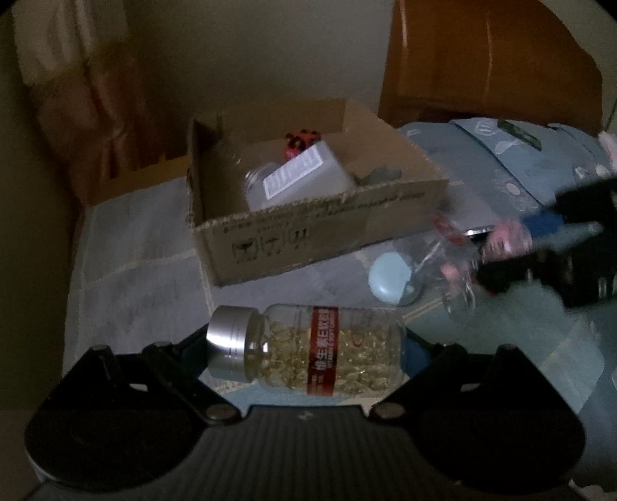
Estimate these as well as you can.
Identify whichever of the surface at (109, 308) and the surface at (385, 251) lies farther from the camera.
surface at (385, 251)
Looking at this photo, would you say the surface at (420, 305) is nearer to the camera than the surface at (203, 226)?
No.
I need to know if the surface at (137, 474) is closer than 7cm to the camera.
Yes.
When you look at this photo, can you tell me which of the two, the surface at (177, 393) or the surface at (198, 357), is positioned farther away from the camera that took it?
surface at (198, 357)
